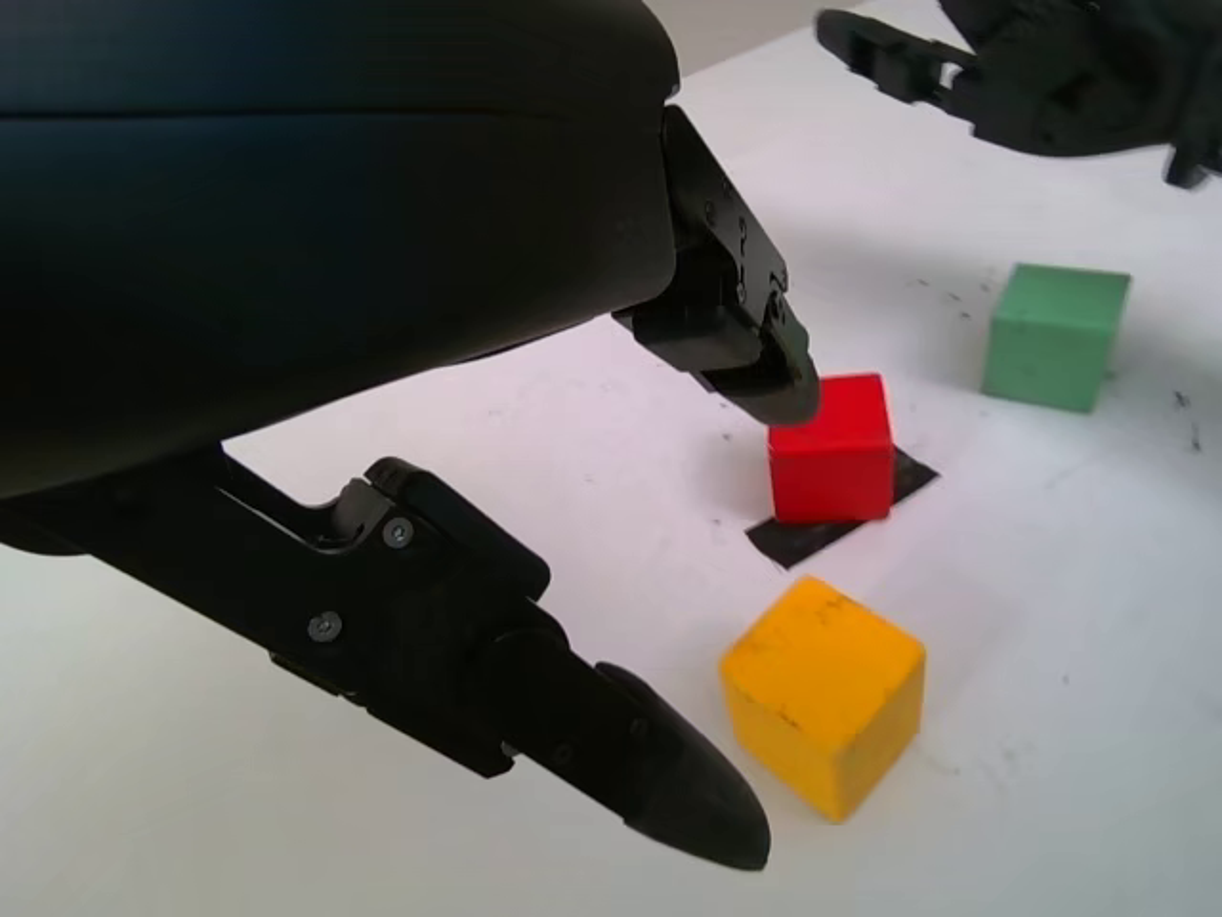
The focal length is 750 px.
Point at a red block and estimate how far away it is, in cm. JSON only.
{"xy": [833, 463], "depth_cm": 29.6}
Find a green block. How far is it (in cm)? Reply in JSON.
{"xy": [1058, 314], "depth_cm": 31.1}
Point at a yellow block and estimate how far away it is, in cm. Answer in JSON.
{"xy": [825, 679], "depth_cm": 22.0}
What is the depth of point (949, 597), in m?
0.286
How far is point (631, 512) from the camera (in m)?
0.354
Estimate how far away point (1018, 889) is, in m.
0.217
